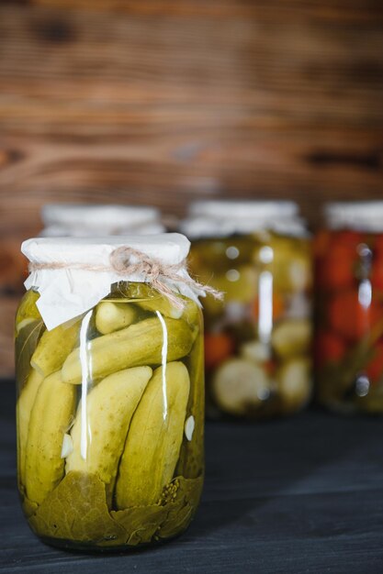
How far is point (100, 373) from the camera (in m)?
0.64
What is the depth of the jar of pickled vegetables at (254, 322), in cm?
102.8
